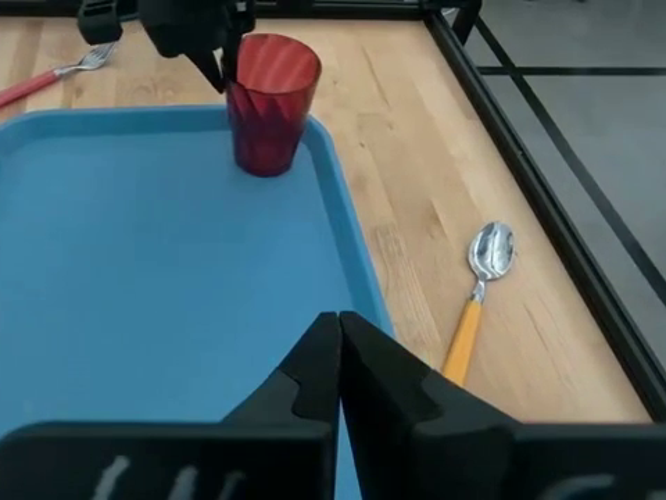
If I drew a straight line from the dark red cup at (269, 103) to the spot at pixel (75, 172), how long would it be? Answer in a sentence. The straight-line distance between the dark red cup at (269, 103) and the spot at pixel (75, 172) is 8.2 inches.
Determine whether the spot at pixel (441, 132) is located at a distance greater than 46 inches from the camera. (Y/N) N
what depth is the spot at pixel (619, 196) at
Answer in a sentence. Seen from the camera, the spot at pixel (619, 196) lies at a depth of 74.0 inches.
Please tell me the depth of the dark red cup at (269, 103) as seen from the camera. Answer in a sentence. In this image, the depth of the dark red cup at (269, 103) is roughly 14.4 inches.
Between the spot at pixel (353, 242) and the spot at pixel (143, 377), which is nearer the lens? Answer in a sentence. Of the two, the spot at pixel (143, 377) and the spot at pixel (353, 242), the one nearest the camera is the spot at pixel (143, 377).
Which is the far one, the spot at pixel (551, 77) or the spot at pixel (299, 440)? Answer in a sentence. Of the spot at pixel (551, 77) and the spot at pixel (299, 440), the one sitting further away is the spot at pixel (551, 77).
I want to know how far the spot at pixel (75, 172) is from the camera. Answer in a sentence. In this image, the depth of the spot at pixel (75, 172) is roughly 16.3 inches.
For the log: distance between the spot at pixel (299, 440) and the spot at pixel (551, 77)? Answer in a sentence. The actual distance between the spot at pixel (299, 440) and the spot at pixel (551, 77) is close to 103.4 inches.
